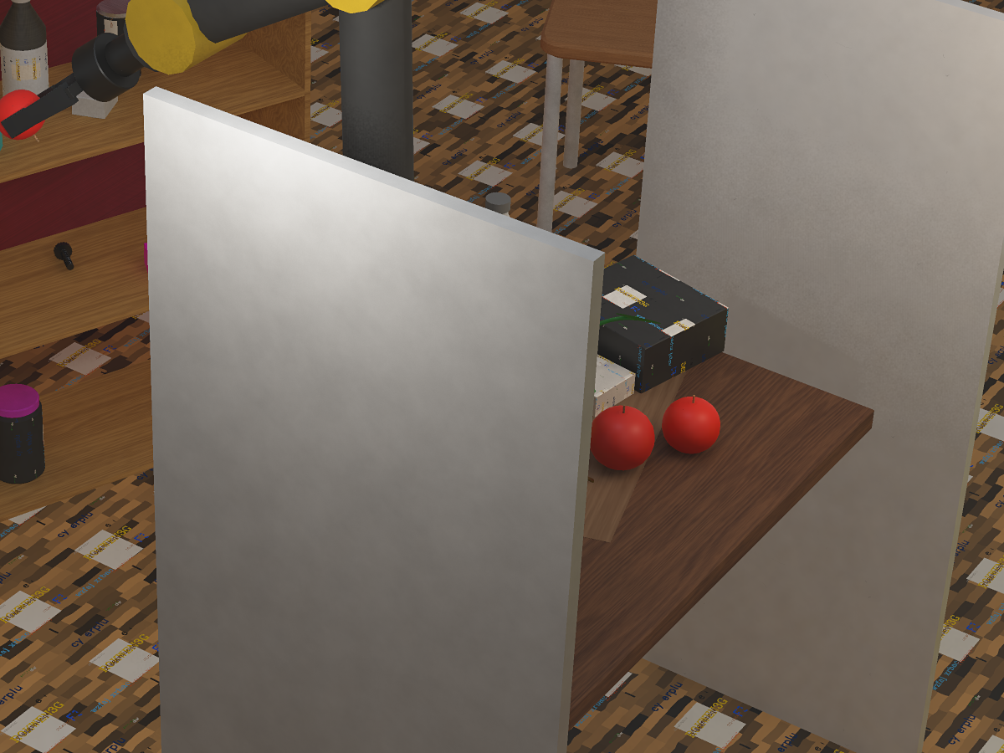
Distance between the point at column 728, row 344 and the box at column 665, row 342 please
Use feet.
1.7 feet.
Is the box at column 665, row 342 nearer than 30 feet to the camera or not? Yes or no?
Yes.
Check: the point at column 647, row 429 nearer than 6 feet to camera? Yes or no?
No.
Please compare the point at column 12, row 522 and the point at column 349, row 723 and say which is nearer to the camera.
The point at column 349, row 723.
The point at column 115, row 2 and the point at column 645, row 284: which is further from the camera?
The point at column 115, row 2.
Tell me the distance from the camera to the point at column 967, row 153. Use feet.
11.5 feet.
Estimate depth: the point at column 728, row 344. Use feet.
12.6 feet.
